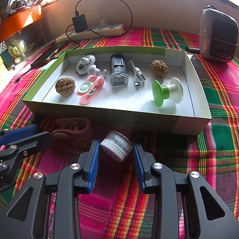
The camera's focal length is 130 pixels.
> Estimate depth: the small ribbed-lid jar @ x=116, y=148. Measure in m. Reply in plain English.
The distance from the camera to the small ribbed-lid jar @ x=116, y=148 is 0.103 m.
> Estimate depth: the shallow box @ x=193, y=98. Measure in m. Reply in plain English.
The distance from the camera to the shallow box @ x=193, y=98 is 0.148 m.
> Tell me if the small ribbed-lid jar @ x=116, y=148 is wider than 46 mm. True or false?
false
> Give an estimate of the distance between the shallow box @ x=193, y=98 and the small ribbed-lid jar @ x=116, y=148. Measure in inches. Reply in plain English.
Between the shallow box @ x=193, y=98 and the small ribbed-lid jar @ x=116, y=148, the distance is 4.9 in.
